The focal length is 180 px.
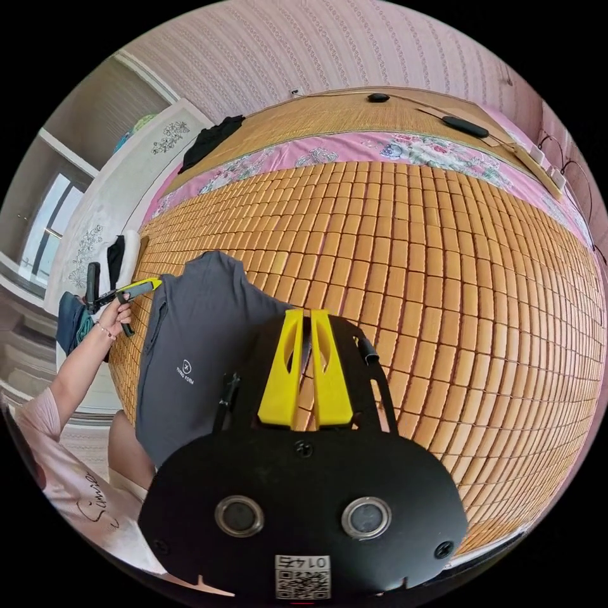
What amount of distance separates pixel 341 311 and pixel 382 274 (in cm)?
6.9

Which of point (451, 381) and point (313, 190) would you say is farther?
point (313, 190)

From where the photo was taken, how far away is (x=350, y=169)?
0.270 m

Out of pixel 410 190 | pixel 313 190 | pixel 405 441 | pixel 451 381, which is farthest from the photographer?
pixel 313 190

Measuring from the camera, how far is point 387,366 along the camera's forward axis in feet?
0.572

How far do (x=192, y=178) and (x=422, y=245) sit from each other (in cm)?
100.6

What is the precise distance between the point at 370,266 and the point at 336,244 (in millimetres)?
58

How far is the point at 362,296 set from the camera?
0.671 feet

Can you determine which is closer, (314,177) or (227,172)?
(314,177)

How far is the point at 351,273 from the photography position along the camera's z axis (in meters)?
0.218

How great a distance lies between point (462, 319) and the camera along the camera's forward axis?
0.153 m

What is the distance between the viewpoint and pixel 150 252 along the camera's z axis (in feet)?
1.735

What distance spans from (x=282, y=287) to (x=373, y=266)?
126mm

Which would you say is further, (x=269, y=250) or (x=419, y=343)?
(x=269, y=250)

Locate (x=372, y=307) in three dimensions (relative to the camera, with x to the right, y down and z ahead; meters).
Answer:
(0.079, -0.002, 0.197)

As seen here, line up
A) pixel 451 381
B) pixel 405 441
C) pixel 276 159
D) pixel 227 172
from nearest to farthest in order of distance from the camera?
pixel 405 441 → pixel 451 381 → pixel 276 159 → pixel 227 172

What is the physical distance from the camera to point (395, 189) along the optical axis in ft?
0.747

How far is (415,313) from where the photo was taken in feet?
0.580

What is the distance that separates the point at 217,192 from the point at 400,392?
641 mm

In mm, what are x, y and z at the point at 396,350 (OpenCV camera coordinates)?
(101, 45, 175)

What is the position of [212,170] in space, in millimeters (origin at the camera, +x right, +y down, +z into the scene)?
(-382, -578, 547)

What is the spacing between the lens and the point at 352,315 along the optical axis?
20.3cm

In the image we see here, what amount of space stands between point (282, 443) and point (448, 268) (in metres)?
0.240
